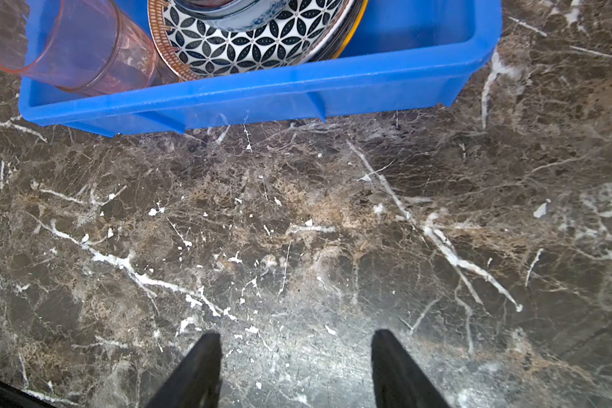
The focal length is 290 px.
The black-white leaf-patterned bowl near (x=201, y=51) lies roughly 256 mm from the fingertips.
